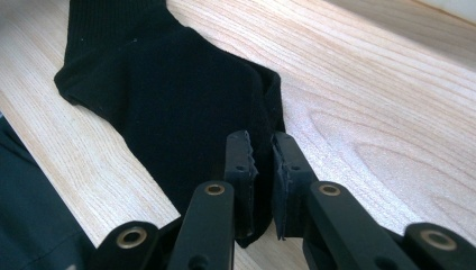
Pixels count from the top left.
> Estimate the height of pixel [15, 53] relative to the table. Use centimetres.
about 0.0 cm
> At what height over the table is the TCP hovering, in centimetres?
about 2.0 cm
